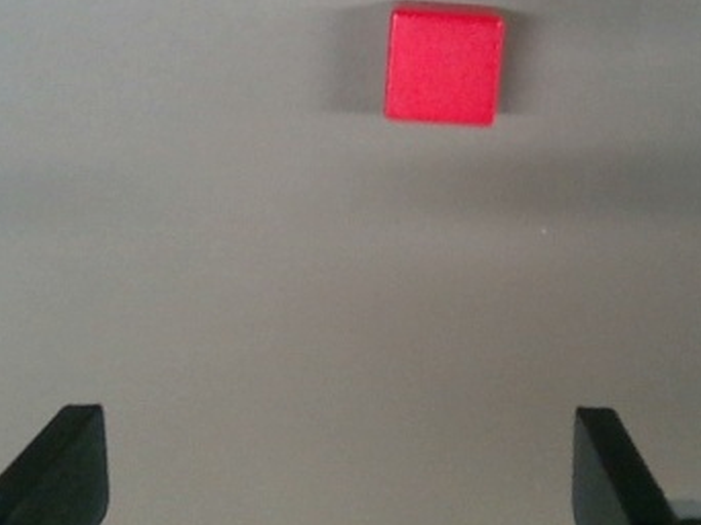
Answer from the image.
From the fingertips, how would one move along the gripper's axes to arrive at the red block? A rough figure will do. Reply in plain English.
Getting the fingertips onto the red block requires moving 0.03 m to the right, 0.09 m up and 0.20 m forward.
